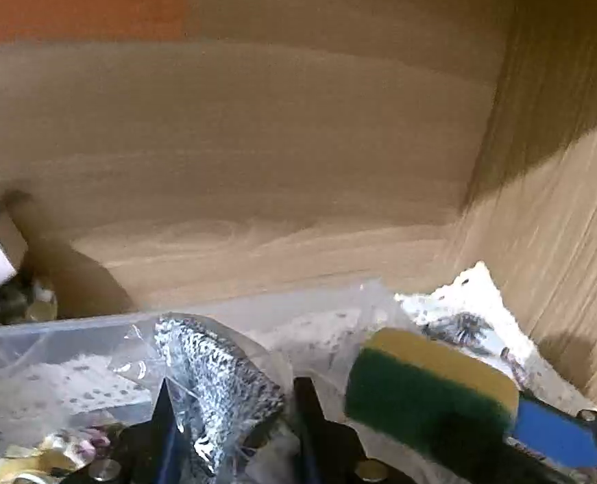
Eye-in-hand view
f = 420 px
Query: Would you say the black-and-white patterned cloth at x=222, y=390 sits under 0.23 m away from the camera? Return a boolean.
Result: true
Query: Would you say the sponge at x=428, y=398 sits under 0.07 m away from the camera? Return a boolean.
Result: false
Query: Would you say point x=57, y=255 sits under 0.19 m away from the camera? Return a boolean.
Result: false
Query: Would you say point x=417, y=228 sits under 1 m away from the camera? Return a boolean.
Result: true
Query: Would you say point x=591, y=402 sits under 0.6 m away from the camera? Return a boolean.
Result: true
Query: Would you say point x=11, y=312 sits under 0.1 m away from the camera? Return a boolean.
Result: false
